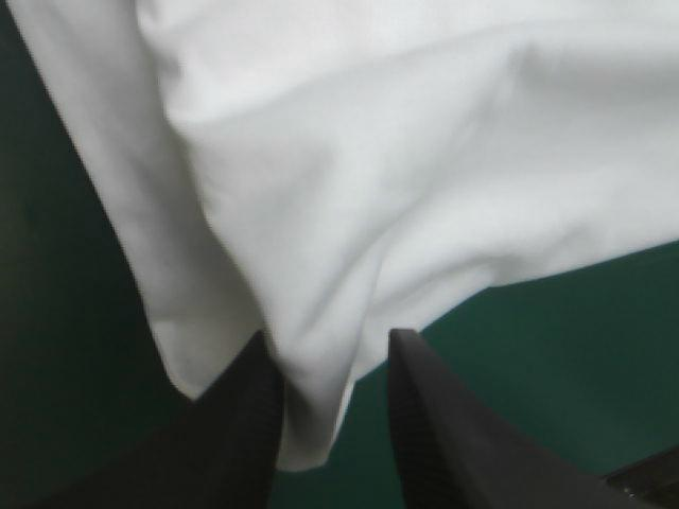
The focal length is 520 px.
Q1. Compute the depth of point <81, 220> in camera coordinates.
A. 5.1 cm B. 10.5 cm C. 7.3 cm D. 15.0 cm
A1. D. 15.0 cm

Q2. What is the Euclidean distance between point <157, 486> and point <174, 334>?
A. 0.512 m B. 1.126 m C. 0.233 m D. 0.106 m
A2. D. 0.106 m

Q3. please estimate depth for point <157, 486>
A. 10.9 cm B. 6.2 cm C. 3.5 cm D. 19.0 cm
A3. B. 6.2 cm

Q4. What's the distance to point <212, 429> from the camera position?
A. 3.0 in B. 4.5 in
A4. A. 3.0 in

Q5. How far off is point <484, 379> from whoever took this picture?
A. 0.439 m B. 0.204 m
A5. B. 0.204 m

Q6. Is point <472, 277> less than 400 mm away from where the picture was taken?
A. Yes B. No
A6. A. Yes

